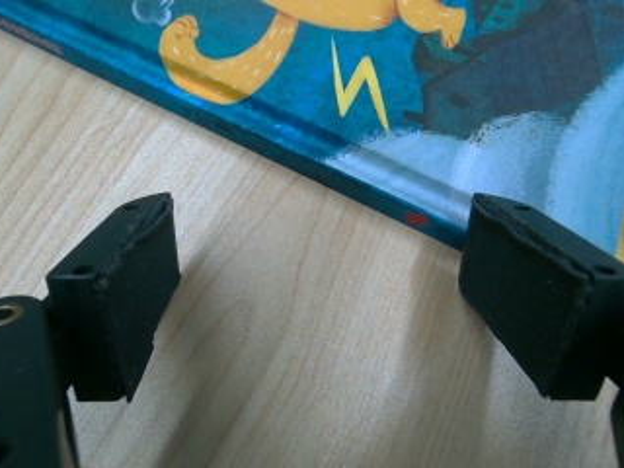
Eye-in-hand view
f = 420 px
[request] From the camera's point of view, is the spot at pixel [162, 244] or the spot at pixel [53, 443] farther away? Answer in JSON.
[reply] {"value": "spot at pixel [162, 244]"}
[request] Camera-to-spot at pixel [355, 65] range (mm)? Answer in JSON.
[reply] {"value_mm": 115}
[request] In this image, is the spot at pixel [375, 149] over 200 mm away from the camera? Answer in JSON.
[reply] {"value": false}
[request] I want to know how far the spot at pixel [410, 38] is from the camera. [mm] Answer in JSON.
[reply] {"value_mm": 120}
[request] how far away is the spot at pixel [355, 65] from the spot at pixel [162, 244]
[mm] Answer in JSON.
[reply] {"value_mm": 71}
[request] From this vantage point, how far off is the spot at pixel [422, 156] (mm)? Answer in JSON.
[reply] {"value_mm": 106}
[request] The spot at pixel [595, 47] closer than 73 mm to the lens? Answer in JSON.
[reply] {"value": false}
